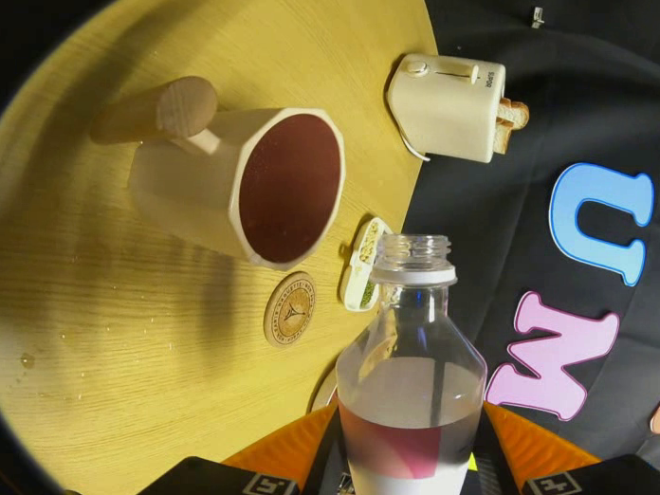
### How far is the bottle from me, looking through this camera, in millimeters? Roughly is fine. Don't use digits.
eighty-nine millimetres

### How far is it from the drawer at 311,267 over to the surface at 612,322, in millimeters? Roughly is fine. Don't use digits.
can't see any drawer

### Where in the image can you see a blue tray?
not found

### Point to the toaster.
450,107

### Is the distance from the camera to the surface at 340,85 greater than the distance to the surface at 600,242? Reply YES or NO.
NO

### dist the round coaster at 290,308 to the surface at 360,140, in millimeters? Roughly is fine. Don't use digits.
two hundred fifty-five millimetres

